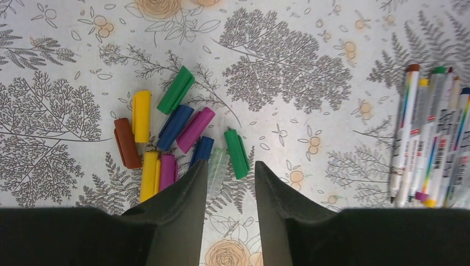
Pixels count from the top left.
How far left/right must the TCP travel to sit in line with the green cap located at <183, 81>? Just about 40mm left.
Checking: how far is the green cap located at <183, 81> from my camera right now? Around 193mm.
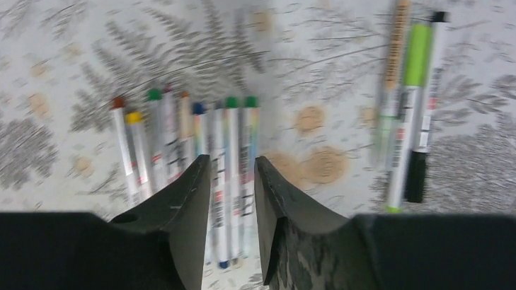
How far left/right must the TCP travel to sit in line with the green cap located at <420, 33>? Just about 130mm right.
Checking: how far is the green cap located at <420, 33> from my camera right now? Around 211mm.
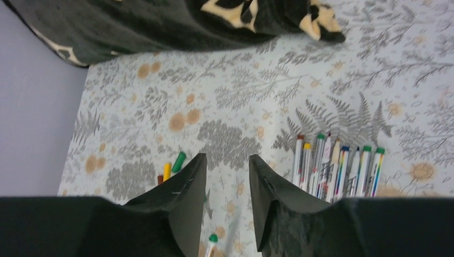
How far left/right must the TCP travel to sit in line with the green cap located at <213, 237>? Just about 25mm left.
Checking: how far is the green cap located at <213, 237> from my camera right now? Around 372mm.
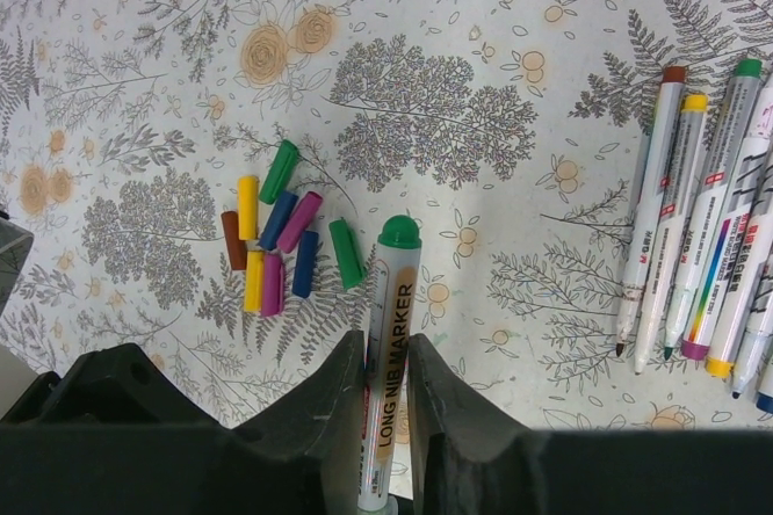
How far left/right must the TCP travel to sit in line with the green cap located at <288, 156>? Just about 64mm left.
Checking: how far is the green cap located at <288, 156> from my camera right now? Around 317mm.
